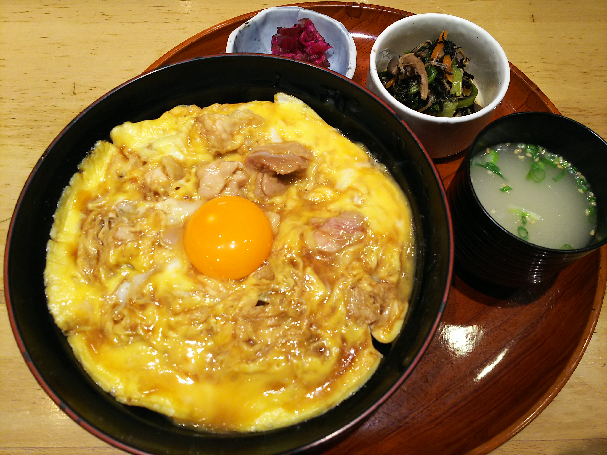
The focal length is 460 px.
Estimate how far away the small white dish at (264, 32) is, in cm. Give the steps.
Endpoints: (230, 33), (355, 59)
Actual size ~ 8.7 cm
Size in pixels = sqrt((355 - 230)**2 + (59 - 33)**2) = 128 px
Depth = focal length * actual size / size in pixels = 460 * 8.7 / 128 = 31.3 cm
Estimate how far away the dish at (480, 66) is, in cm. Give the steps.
Endpoints: (392, 24), (486, 124)
Actual size ~ 9.0 cm
Size in pixels = sqrt((486 - 392)**2 + (124 - 24)**2) = 137 px
Depth = focal length * actual size / size in pixels = 460 * 9.0 / 137 = 30.2 cm
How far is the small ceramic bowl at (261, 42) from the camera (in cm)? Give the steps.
Endpoints: (229, 34), (355, 60)
Actual size ~ 8.7 cm
Size in pixels = sqrt((355 - 229)**2 + (60 - 34)**2) = 129 px
Depth = focal length * actual size / size in pixels = 460 * 8.7 / 129 = 31.0 cm
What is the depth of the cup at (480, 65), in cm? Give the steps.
Endpoints: (388, 26), (483, 128)
Actual size ~ 9.1 cm
Size in pixels = sqrt((483 - 388)**2 + (128 - 26)**2) = 139 px
Depth = focal length * actual size / size in pixels = 460 * 9.1 / 139 = 30.1 cm
